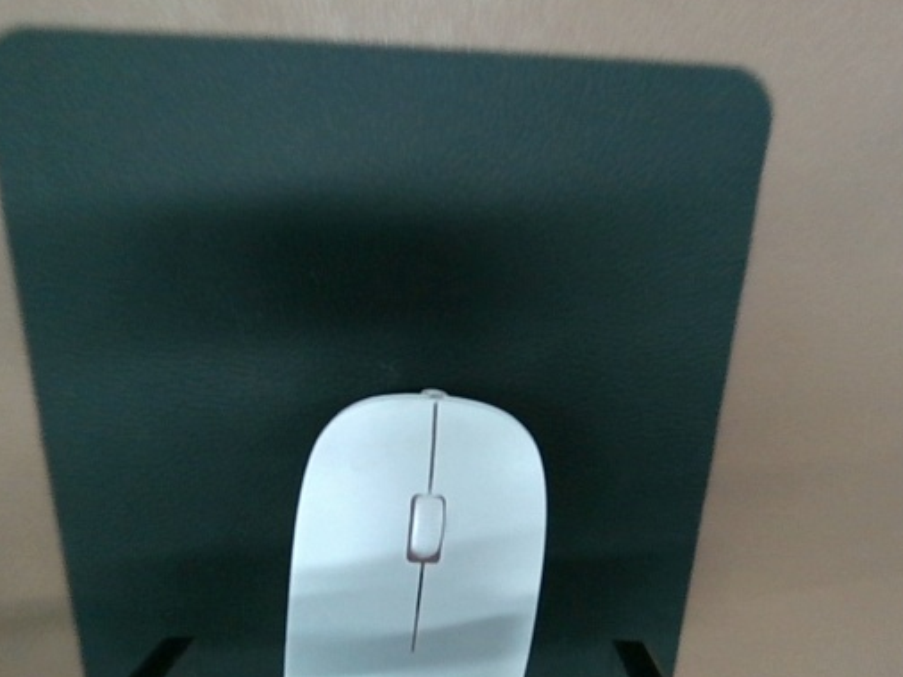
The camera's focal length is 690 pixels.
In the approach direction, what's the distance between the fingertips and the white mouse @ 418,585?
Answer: 12 mm.
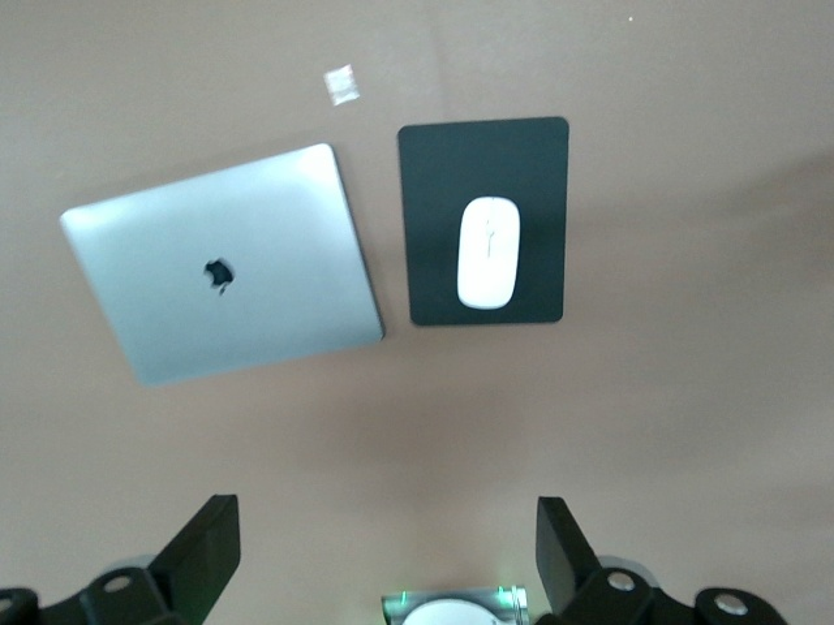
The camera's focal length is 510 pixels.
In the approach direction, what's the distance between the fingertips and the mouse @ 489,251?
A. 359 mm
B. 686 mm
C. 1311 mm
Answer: A.
